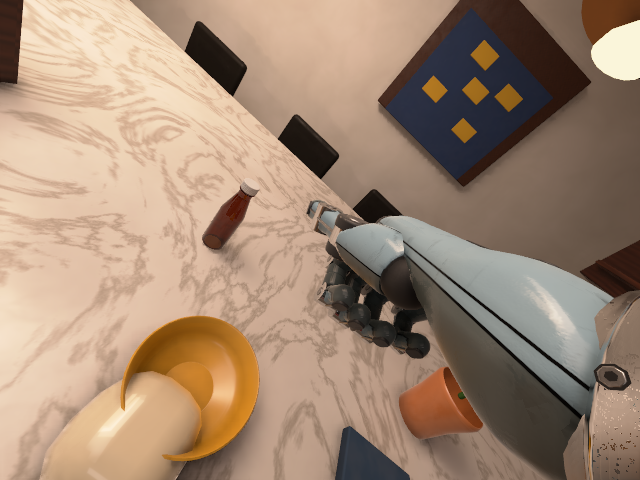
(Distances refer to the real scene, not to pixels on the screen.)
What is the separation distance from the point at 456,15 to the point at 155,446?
2097 millimetres

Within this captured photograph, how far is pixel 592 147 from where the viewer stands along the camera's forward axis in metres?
1.508

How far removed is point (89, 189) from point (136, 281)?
0.209 m

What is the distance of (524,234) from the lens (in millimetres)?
1790

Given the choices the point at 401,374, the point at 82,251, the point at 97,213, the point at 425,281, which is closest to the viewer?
the point at 425,281

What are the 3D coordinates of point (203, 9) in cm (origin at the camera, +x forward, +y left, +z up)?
(174.2, 82.8, 163.8)

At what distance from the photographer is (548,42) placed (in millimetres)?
1342

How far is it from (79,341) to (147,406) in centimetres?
13.5

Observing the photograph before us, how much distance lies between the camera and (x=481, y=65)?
144.2 cm

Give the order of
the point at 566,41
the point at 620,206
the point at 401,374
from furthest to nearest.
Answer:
the point at 620,206 > the point at 566,41 > the point at 401,374

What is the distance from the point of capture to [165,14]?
1.817m

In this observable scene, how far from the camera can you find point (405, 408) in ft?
1.930

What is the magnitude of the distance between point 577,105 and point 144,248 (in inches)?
88.61

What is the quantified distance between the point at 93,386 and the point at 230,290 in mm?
241

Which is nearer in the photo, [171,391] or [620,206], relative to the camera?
[171,391]

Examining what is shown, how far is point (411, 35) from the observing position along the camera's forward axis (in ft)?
4.972

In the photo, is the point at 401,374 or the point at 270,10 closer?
the point at 401,374

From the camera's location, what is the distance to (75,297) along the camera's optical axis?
33.4cm

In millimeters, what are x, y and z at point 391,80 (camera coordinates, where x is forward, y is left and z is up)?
(1630, -475, 1060)

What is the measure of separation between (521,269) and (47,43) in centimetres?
108.4

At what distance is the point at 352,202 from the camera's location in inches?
79.38

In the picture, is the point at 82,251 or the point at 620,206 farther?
the point at 620,206

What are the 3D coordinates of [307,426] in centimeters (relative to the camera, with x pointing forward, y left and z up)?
(42.5, 2.2, -32.3)
